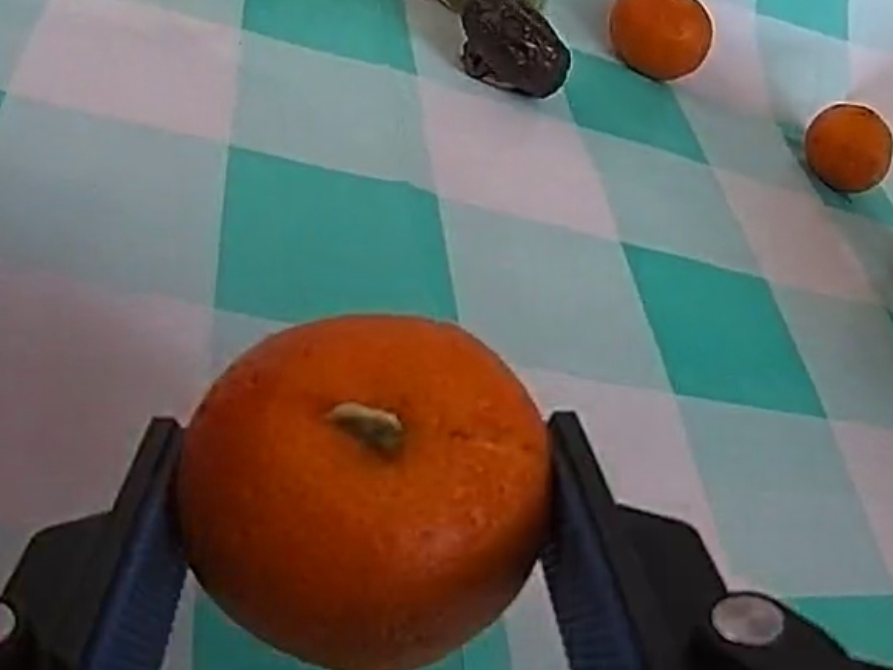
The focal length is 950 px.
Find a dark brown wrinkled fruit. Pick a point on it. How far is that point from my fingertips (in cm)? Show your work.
Where the fingertips would meet: at (367, 456), depth ≈ 13.1 cm
Dark brown wrinkled fruit: at (512, 45), depth ≈ 29.6 cm
Forward = object depth - fingertip depth = 29.6 - 13.1 = 16.5 cm
Right of the fingertips ≈ 4.6 cm
Down from the fingertips ≈ -8.6 cm
Straight-line distance = √(forward² + right² + down²) = √(16.5² + 4.6² + (-8.6)²) = 19.2 cm
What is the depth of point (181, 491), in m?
0.102
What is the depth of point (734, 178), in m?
0.328
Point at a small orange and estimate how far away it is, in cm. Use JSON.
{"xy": [659, 25], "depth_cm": 34.9}
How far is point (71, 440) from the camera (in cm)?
16.0
